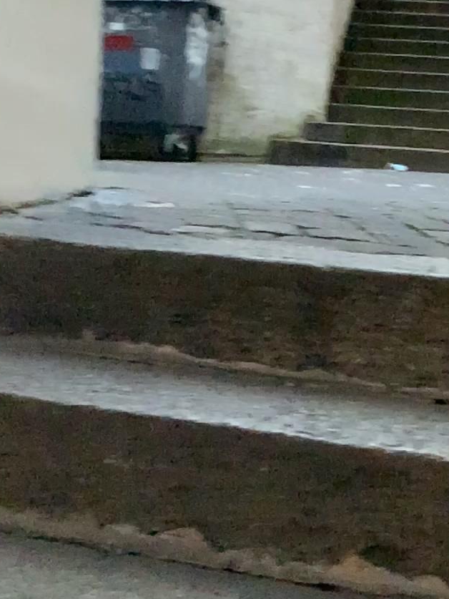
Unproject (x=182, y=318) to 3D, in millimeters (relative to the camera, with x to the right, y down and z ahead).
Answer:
(-61, 28, 1696)

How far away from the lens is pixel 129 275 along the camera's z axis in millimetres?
1707

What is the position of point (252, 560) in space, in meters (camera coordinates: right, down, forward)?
(0.03, 0.31, 1.38)

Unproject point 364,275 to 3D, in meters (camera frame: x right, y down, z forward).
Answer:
(0.20, -0.03, 1.60)

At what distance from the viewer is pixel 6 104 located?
224cm

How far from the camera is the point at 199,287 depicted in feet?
5.49

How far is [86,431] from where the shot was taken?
4.73 ft

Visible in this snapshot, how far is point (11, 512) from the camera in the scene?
148cm

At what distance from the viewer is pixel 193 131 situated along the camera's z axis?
2757 mm

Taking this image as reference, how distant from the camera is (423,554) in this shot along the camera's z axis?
1.31 m

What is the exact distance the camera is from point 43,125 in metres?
2.40

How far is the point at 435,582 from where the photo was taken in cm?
130
